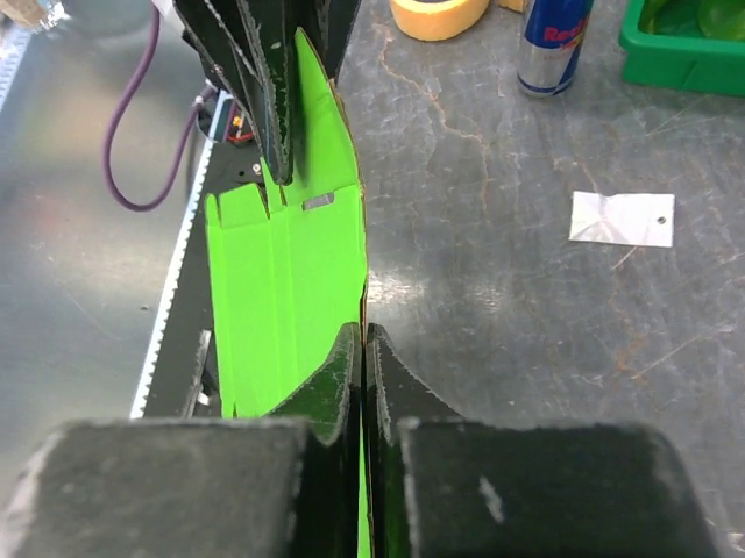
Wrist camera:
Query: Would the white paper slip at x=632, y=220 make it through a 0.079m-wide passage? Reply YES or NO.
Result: YES
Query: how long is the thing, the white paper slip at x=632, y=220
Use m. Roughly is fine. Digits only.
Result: 0.08
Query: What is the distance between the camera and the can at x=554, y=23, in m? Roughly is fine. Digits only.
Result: 0.35
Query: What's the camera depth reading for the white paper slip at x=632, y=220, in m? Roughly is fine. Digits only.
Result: 0.38
